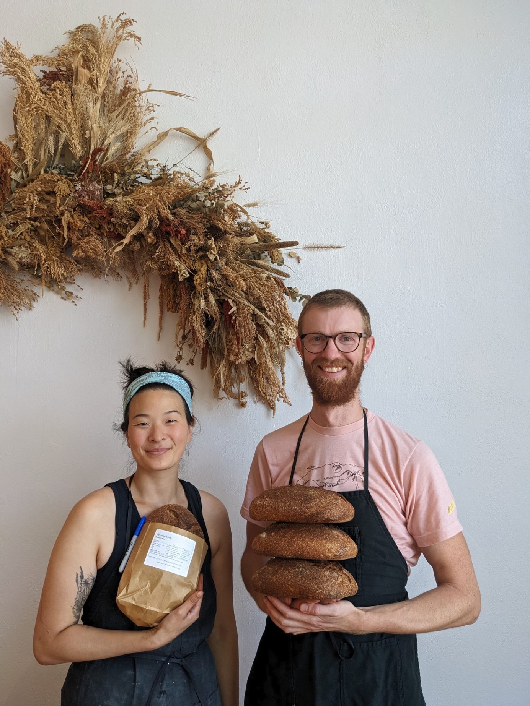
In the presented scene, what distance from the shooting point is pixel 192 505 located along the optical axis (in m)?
1.73

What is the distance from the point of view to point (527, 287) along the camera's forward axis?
2.21 metres

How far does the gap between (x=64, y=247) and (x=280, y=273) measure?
2.92 ft

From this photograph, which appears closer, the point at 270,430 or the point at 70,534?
the point at 70,534

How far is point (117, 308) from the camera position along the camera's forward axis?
7.53 ft

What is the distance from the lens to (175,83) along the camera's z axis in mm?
2391

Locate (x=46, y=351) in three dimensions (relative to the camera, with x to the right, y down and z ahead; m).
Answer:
(-0.93, -0.01, 2.29)

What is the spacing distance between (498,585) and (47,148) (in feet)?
8.26

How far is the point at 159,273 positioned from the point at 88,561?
1.14m

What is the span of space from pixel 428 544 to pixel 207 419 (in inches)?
41.6

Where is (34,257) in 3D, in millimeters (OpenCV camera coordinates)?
(-921, -382, 2147)

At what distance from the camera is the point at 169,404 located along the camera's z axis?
1666 mm

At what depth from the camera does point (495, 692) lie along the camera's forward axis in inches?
82.7

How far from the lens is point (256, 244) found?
217 centimetres

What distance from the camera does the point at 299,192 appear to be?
2.33 metres

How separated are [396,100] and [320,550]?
6.31 ft

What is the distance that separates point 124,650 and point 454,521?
966mm

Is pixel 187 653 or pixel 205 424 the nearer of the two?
pixel 187 653

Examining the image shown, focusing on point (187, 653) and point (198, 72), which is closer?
point (187, 653)

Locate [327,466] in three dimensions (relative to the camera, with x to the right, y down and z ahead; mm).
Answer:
(187, 341, 1608)

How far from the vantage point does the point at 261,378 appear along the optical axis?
7.05ft
